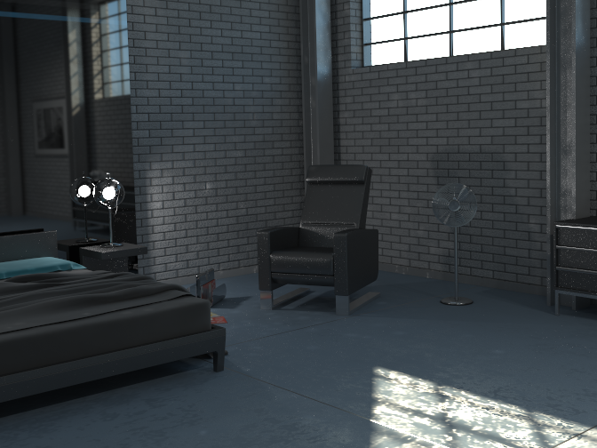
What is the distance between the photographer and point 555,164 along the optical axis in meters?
6.00

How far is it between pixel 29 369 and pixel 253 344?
168cm

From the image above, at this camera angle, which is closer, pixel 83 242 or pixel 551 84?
pixel 551 84

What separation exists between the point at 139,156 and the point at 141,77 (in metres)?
0.69

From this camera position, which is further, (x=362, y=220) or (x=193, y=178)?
(x=193, y=178)

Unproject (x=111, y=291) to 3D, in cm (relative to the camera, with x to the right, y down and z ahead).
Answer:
(-113, 40, 474)

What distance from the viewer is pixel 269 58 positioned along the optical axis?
25.6 feet

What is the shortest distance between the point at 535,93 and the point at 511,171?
665mm

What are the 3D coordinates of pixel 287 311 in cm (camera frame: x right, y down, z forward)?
(-9, 68, 613)

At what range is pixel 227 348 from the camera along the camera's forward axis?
5.12 meters

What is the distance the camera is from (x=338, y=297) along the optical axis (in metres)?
5.94

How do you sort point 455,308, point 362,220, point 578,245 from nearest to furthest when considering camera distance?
1. point 578,245
2. point 455,308
3. point 362,220

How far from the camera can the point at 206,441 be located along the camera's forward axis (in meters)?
3.58

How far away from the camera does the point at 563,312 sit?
5856 millimetres

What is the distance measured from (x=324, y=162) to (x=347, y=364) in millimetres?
3577

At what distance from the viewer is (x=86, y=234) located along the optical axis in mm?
6513

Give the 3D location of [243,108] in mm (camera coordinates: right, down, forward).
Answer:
(-534, -1124, 7650)

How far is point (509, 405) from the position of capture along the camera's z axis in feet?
12.9

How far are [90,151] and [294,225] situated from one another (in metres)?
2.46

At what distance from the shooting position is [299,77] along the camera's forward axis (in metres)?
8.09

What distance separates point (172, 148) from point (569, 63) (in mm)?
3464

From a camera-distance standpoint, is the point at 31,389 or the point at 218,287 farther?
the point at 218,287

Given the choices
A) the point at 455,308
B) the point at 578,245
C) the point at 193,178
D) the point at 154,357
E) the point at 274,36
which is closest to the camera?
the point at 154,357
